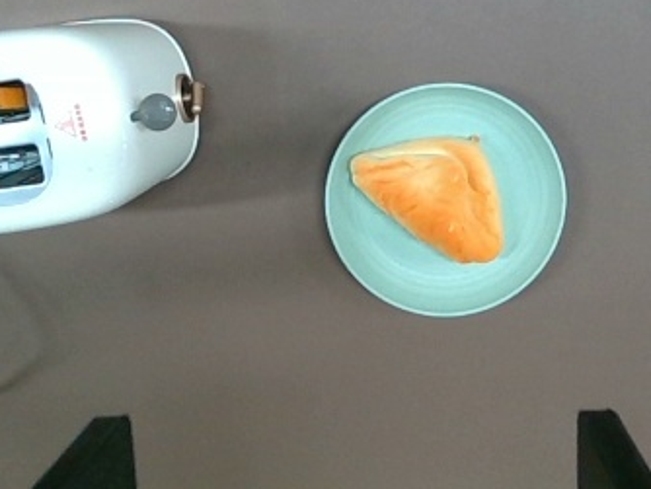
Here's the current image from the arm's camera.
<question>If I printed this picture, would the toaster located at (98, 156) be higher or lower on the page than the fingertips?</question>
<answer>Higher</answer>
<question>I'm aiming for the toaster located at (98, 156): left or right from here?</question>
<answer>Left</answer>
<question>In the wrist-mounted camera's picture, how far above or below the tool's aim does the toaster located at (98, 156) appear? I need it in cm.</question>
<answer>0.6cm up</answer>
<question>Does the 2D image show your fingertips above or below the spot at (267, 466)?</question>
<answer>Above</answer>
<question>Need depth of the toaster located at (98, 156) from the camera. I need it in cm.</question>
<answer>47.7cm</answer>
